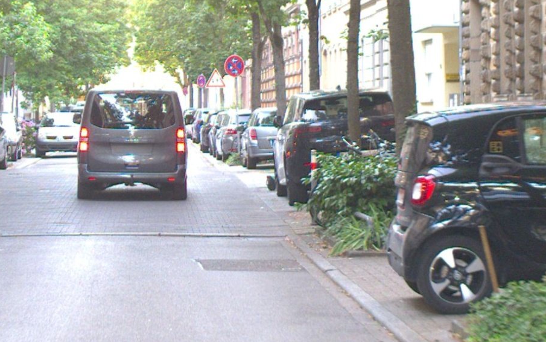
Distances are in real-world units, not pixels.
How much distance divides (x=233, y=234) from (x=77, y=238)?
80.0 inches

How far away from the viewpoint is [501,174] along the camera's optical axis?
15.5m

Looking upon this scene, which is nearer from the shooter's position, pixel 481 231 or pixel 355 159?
pixel 481 231

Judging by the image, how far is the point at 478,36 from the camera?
1686 inches

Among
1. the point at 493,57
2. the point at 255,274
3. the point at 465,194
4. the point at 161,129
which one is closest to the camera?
the point at 465,194

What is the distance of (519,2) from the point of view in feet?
125

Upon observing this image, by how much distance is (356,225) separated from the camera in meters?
24.1

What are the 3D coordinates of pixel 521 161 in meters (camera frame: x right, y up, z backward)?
(1.85, 0.07, -15.56)

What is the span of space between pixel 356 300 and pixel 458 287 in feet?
7.03

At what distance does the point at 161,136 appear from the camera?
111 feet

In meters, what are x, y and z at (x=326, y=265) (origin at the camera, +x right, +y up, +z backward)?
(0.56, -0.97, -21.44)

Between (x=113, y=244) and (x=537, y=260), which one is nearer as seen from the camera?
(x=537, y=260)

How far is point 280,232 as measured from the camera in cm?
2685

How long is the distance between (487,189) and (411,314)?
121 centimetres

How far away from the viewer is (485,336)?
13.1 metres

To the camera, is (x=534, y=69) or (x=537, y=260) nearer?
(x=537, y=260)

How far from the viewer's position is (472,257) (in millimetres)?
15440

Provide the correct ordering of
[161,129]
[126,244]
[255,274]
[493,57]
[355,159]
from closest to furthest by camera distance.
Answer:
[255,274] → [126,244] → [355,159] → [161,129] → [493,57]

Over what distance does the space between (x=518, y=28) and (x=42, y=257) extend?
1765cm

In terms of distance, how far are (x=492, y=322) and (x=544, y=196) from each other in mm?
1485

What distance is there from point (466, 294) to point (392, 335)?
0.95 m

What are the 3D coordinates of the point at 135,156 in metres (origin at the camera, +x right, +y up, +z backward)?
(-2.26, 0.24, -33.97)

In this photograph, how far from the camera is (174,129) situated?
34.0 meters
